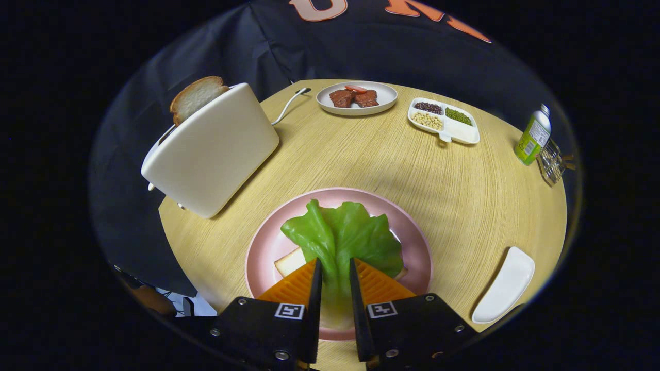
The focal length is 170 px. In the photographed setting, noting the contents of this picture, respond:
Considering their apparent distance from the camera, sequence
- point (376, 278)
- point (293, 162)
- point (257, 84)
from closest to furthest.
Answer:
point (376, 278), point (293, 162), point (257, 84)

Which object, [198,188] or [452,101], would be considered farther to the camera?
[452,101]

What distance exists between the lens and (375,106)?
30.0cm

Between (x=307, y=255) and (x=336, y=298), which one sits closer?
(x=336, y=298)

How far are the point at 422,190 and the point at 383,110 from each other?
23.1cm

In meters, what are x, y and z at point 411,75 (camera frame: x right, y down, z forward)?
(0.295, -0.513, 0.441)

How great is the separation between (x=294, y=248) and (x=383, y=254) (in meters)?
0.108

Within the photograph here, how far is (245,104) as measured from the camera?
19.5 cm

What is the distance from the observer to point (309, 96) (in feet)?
1.521

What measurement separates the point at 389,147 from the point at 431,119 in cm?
13.2

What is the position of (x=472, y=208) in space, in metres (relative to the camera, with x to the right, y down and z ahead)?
(0.199, 0.026, 0.183)

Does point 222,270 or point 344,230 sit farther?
point 222,270

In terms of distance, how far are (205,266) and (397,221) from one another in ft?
1.068

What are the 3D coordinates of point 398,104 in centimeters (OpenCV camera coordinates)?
(16.1, -25.4, 35.2)

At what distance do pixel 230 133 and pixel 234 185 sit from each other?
0.101 meters

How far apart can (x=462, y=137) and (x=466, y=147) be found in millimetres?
23

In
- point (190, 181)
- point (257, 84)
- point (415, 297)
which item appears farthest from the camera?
point (257, 84)

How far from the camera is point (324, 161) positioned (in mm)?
284

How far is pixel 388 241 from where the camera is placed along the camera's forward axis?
150mm

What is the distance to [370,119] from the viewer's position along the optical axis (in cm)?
33.0

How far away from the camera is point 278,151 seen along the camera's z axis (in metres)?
0.322

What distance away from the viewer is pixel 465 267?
0.142 m

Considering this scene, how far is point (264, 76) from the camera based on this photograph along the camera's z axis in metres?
0.687
